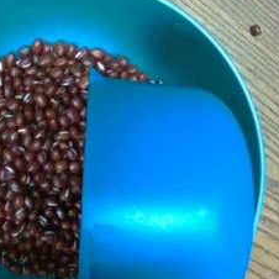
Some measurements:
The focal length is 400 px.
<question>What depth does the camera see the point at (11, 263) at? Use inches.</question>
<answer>8.0 in</answer>
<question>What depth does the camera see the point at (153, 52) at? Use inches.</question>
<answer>8.0 in</answer>
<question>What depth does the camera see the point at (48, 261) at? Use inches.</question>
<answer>8.1 in</answer>
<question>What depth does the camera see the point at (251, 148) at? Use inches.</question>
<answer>7.0 in</answer>
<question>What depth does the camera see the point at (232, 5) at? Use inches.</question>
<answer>10.9 in</answer>
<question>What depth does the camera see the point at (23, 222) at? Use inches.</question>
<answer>7.9 in</answer>
